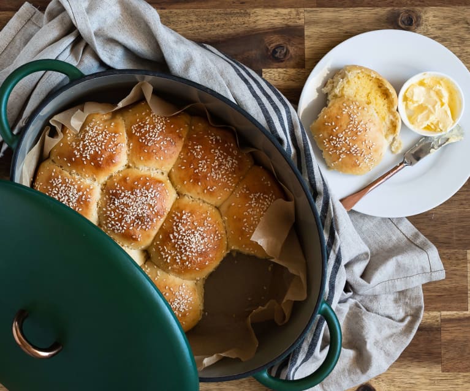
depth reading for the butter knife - 0.797 metres
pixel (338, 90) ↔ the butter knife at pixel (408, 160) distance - 0.105 metres
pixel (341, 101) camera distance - 0.767 metres
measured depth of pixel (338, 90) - 0.772 metres
